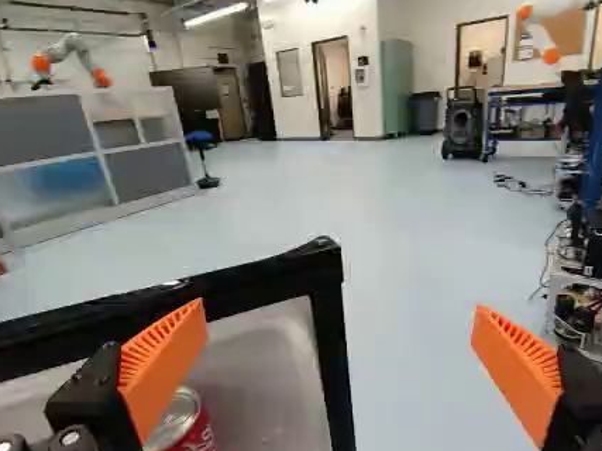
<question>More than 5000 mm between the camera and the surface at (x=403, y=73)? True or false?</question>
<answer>True</answer>
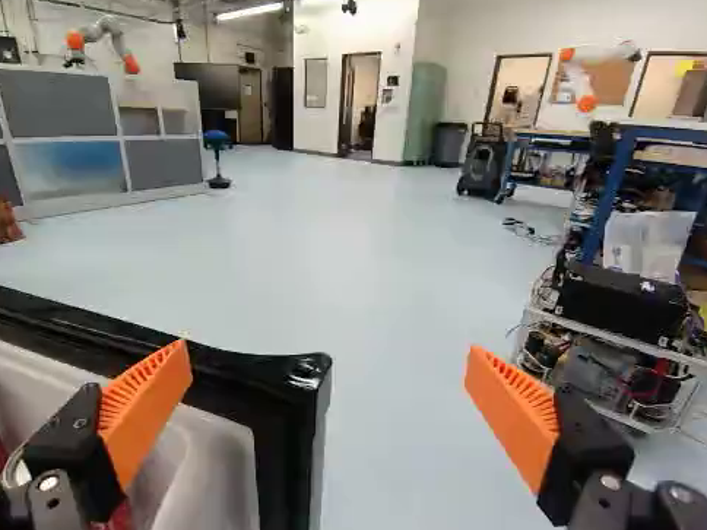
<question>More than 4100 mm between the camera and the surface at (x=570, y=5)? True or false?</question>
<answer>True</answer>
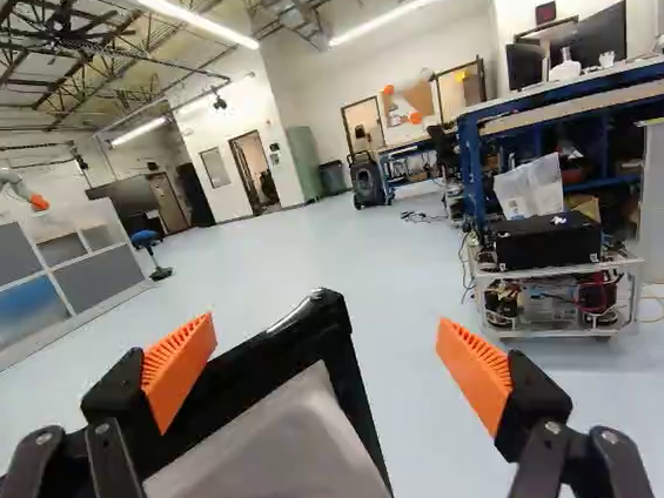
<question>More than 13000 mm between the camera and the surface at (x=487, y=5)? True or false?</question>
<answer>False</answer>
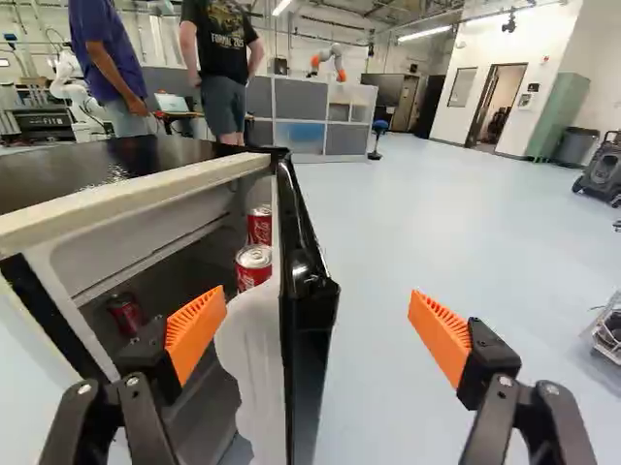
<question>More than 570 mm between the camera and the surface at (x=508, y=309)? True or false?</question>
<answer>True</answer>
